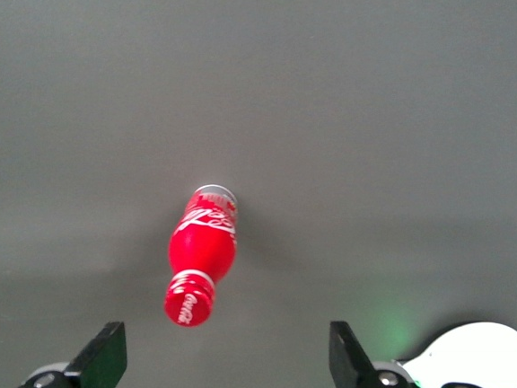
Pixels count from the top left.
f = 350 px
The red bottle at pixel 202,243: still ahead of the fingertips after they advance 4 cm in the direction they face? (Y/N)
Y
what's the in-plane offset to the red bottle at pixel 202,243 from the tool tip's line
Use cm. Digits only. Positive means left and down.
2.2, -1.6
